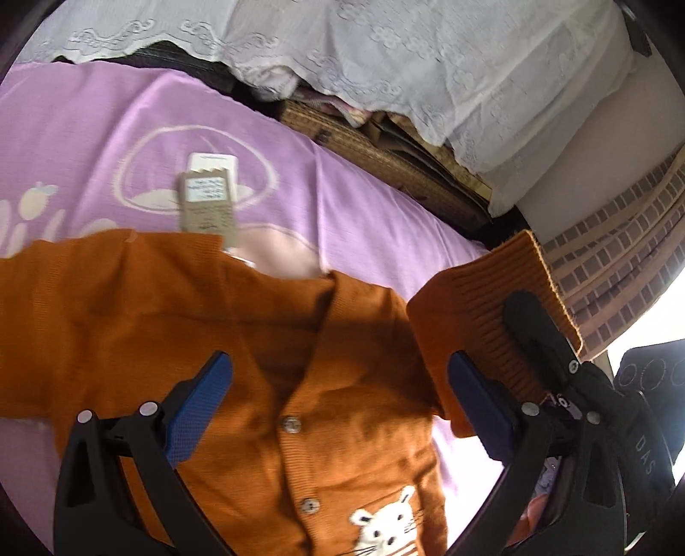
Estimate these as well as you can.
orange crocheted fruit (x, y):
no orange crocheted fruit in this image
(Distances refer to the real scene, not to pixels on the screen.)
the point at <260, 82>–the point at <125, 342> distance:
0.428 meters
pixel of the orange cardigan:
<240, 342>
